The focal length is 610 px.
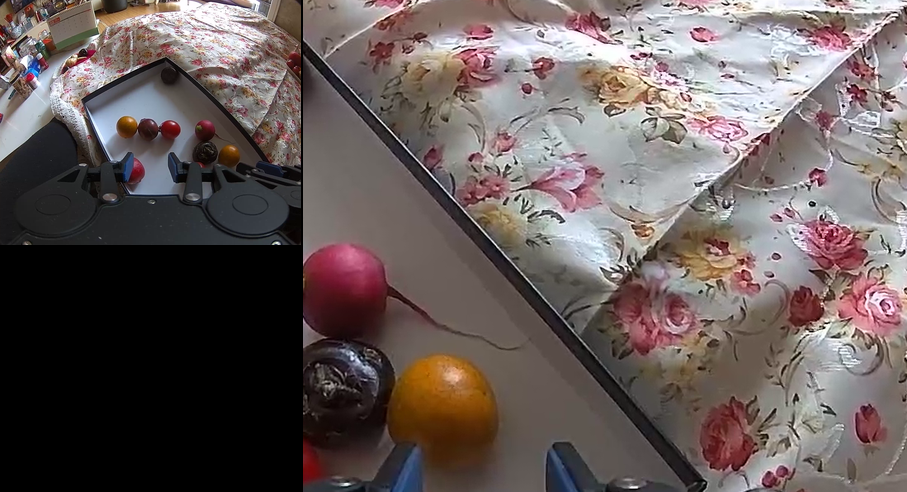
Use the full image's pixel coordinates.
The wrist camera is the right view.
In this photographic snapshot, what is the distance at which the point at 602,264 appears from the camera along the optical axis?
0.728 ft

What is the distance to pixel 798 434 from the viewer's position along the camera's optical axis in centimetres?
18.9

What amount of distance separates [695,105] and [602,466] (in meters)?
0.154

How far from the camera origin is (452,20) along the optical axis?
279 millimetres

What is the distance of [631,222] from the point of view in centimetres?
23.2

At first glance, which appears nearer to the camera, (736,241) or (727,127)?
(736,241)

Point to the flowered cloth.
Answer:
(634, 10)

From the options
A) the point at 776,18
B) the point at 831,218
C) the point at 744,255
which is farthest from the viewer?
the point at 776,18

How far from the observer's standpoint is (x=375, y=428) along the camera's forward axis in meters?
0.196

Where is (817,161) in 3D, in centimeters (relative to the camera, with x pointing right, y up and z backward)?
(9.4, 3.8, -26.0)

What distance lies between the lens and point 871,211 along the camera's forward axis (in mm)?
248

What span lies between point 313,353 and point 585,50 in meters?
0.172

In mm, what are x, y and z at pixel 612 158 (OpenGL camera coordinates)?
(3, 35, -246)

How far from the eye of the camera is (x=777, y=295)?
216 mm

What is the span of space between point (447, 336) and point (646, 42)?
17.6cm

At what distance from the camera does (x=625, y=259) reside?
22.3 centimetres

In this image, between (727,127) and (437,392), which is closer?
(437,392)

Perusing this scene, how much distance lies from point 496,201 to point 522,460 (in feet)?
0.323
